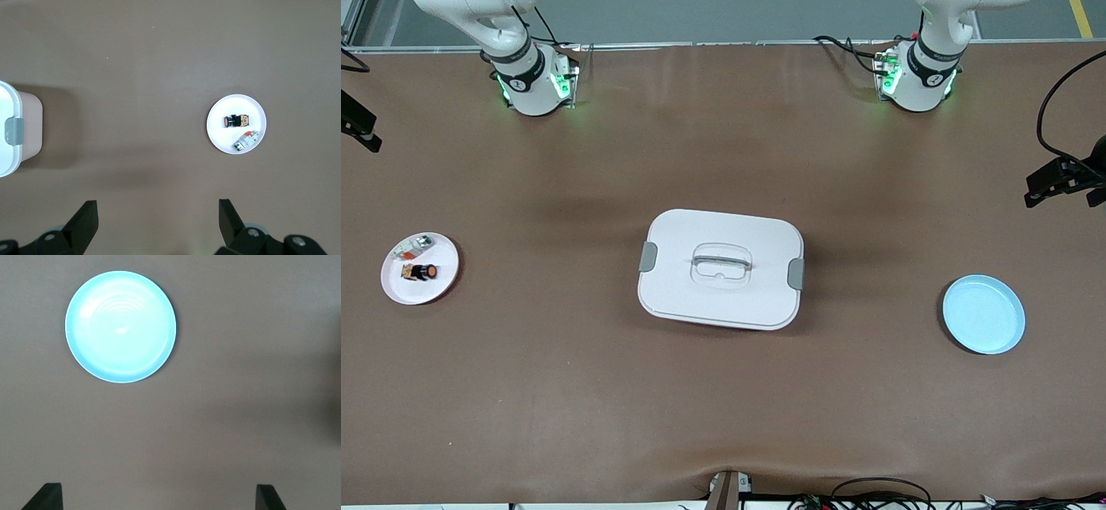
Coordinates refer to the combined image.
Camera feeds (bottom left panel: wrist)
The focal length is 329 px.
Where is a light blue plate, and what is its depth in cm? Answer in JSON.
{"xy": [121, 325], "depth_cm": 55.9}
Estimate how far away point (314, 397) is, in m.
0.580
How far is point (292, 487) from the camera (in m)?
0.608
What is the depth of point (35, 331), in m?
0.568
